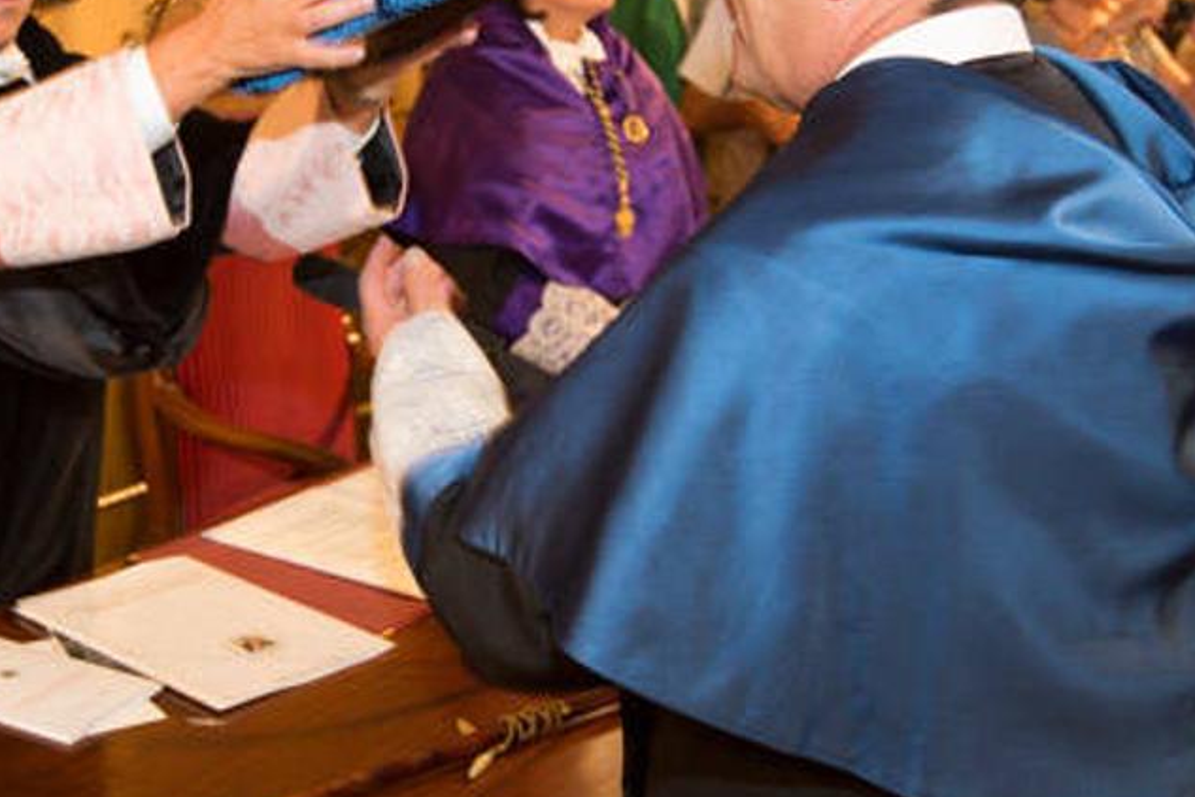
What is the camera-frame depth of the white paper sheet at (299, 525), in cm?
191.3
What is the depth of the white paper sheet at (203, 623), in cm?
158.7
